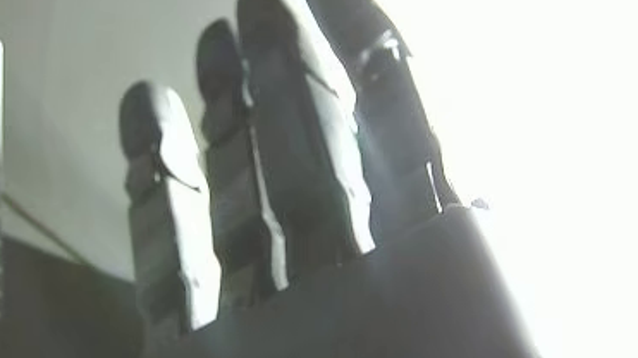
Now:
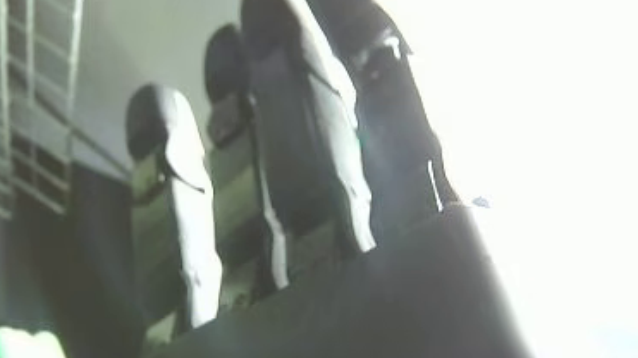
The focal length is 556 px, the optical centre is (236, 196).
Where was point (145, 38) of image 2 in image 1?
[85, 128]
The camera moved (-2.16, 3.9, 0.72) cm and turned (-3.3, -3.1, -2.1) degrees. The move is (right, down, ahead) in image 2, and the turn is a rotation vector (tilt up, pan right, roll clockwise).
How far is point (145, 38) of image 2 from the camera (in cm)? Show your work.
Same point in image 1: (85, 128)
Lens distortion: small
With the camera's turn undone = (85, 128) rotated by (3.3, 3.1, 2.1) degrees = (119, 91)
Parallax in y = 91 - 38 = 53 px
Pixels from centre = 91 - 196 = -105 px
Depth = (focal length * move down - pixels from centre * move ahead) / parallax = (556 * 3.9 - (-105) * 0.72) / 53 = (2168.4 - (-75.6)) / 53 = 2244 / 53 = 42.3 cm
